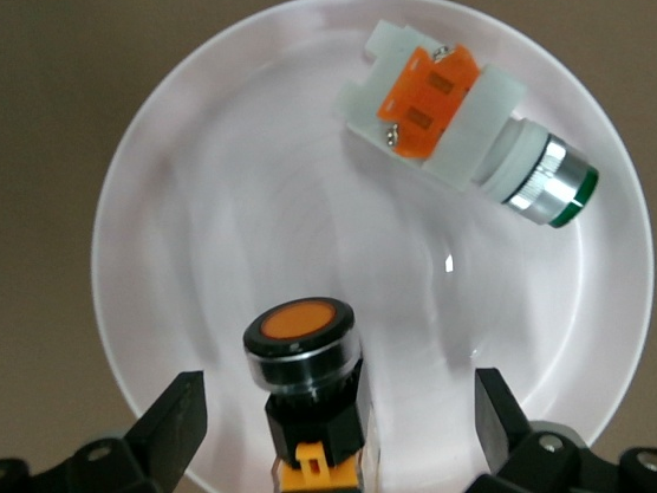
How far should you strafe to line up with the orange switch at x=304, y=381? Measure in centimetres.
Left 0.8 centimeters.
